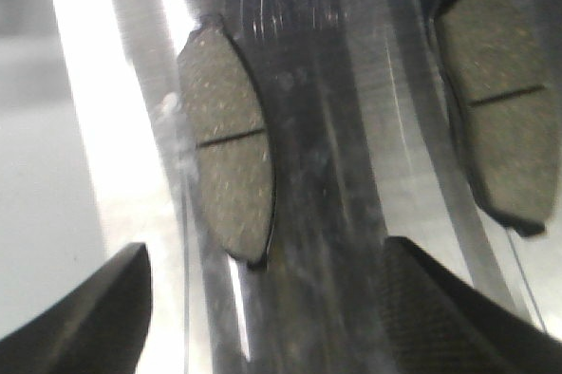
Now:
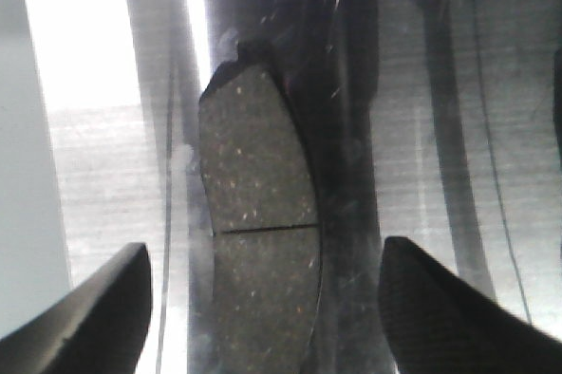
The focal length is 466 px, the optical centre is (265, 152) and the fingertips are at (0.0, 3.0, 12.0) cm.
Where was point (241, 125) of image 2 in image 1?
[206, 66]
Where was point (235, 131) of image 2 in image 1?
[203, 71]
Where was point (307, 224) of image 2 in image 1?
[258, 129]
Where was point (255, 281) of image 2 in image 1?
[227, 175]
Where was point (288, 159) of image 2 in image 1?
[240, 86]
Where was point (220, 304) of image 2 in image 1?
[205, 198]
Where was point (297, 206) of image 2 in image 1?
[250, 117]
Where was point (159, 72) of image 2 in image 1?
[147, 46]
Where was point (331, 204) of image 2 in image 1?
[278, 121]
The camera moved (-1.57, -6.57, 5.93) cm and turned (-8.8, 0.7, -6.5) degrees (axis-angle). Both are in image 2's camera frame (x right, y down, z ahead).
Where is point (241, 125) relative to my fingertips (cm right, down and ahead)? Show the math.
In image 1: (206, 66)
Lens distortion: small
Corrected for the turn = (206, 66) rotated by (8.8, -0.7, 6.5) degrees = (212, -18)
Parallax in y = -18 - 125 = -143 px
Pixels from centre = -18 - 152 = -170 px
Depth = (focal length * move down - pixels from centre * move ahead) / parallax = (466 * (-6.57) - (-170) * 5.93) / (-143) = (-3061.62 - (-1008.1)) / (-143) = -2053.52 / (-143) = 14.4 cm
Right of the camera = (x - centre x) * depth / focal length = (241 - 265) * 14.4 / 466 = -0.7 cm
Down from the camera = (y - centre y) * depth / focal length = (125 - 152) * 14.4 / 466 = -0.8 cm
Offset = (right, down, depth) - fingertips = (-0.7, -0.8, 14.4) - (0.0, 3.0, 12.0) = (-0.7, -3.8, 2.4) cm
Would the fingertips close on that exact spot? no
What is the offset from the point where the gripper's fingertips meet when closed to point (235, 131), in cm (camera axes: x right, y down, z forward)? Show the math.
In image 1: (203, 71)
Lens distortion: small
Corrected for the turn = (203, 71) rotated by (8.8, -0.7, 6.5) degrees = (209, -13)
Parallax in y = -13 - 131 = -144 px
Pixels from centre = -13 - 152 = -165 px
Depth = (focal length * move down - pixels from centre * move ahead) / parallax = (466 * (-6.57) - (-165) * 5.93) / (-144) = (-3061.62 - (-978.45)) / (-144) = -2083.17 / (-144) = 14.5 cm
Right of the camera = (x - centre x) * depth / focal length = (235 - 265) * 14.5 / 466 = -0.9 cm
Down from the camera = (y - centre y) * depth / focal length = (131 - 152) * 14.5 / 466 = -0.7 cm
Offset = (right, down, depth) - fingertips = (-0.9, -0.7, 14.5) - (0.0, 3.0, 12.0) = (-0.9, -3.7, 2.5) cm
Would the fingertips close on that exact spot? no
